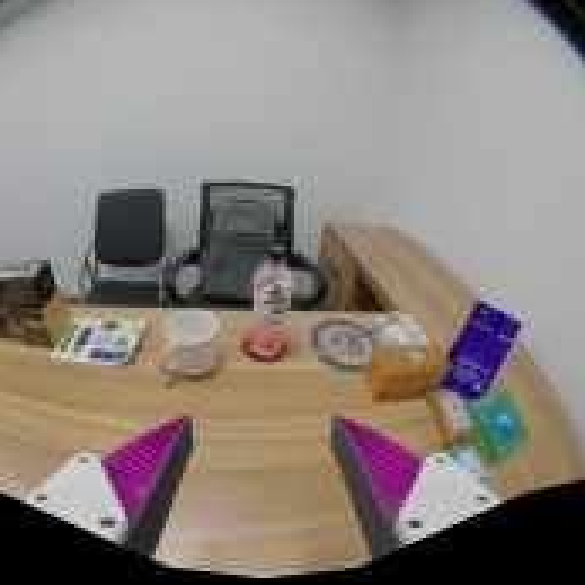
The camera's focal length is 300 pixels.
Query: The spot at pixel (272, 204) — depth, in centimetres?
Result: 118.5 centimeters
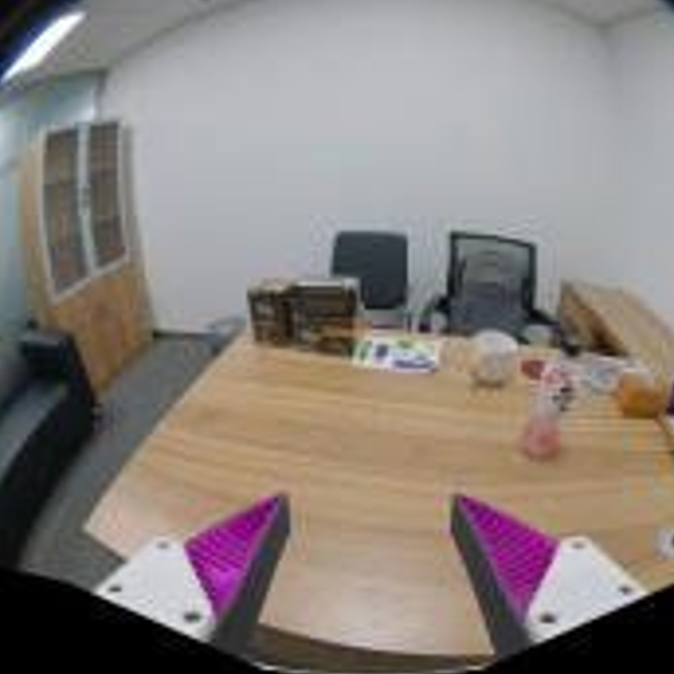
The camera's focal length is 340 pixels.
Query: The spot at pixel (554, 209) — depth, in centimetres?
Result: 153.9 centimeters
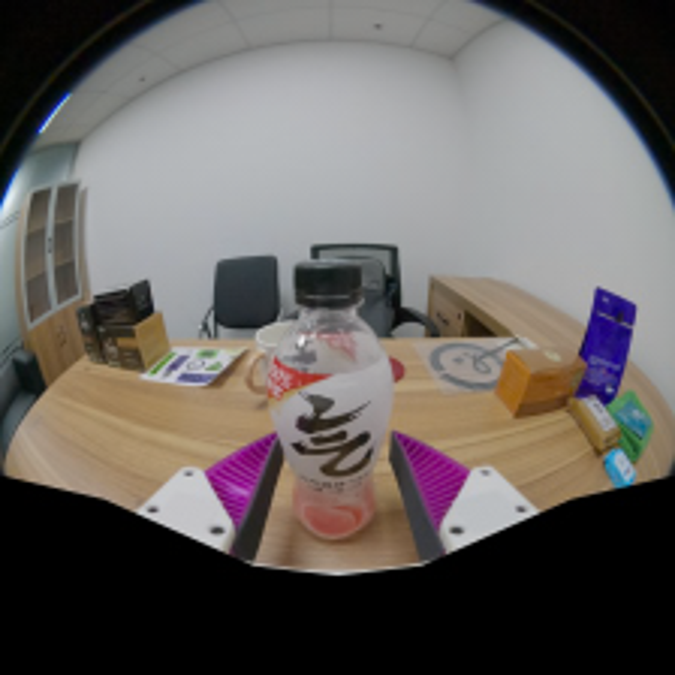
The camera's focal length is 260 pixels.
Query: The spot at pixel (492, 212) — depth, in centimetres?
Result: 125.1 centimeters
